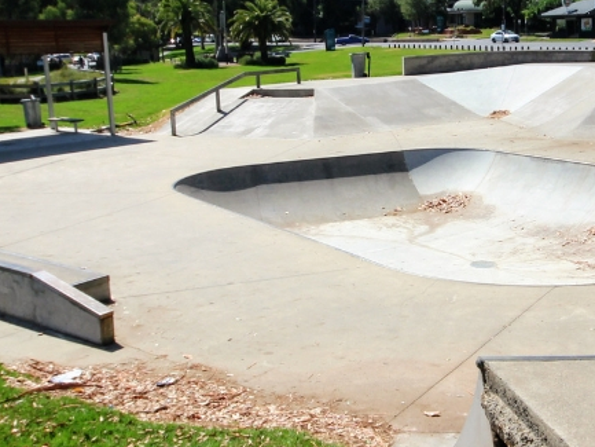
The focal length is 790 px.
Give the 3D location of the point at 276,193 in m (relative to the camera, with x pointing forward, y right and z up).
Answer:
(16.37, -0.40, 0.65)

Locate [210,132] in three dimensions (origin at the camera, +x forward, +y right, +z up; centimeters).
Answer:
(2242, -243, 261)

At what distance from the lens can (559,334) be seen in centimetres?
716

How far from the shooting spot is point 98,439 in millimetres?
5725

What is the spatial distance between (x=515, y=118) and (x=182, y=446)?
18.1m

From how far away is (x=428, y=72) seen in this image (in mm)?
28967

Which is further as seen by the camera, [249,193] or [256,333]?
[249,193]

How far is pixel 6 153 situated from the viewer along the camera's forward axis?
20.6 metres

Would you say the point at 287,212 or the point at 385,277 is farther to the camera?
the point at 287,212

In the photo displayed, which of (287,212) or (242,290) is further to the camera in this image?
(287,212)

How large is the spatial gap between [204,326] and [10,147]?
1514cm

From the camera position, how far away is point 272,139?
67.4ft

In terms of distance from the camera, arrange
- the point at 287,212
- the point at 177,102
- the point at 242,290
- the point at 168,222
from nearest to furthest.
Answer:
the point at 242,290, the point at 168,222, the point at 287,212, the point at 177,102

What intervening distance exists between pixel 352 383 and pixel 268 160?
36.2 feet

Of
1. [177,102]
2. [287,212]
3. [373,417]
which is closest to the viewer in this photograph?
[373,417]

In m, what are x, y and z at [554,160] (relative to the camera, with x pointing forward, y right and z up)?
(15.17, 5.08, 1.25)

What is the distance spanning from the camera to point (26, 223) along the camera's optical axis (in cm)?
1301

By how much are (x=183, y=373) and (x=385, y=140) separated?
42.9 ft

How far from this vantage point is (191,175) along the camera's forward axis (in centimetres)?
1607

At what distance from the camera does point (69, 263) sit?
35.4ft

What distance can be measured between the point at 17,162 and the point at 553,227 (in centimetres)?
1251

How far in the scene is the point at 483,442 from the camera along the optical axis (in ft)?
13.7

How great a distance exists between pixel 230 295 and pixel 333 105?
14265 millimetres
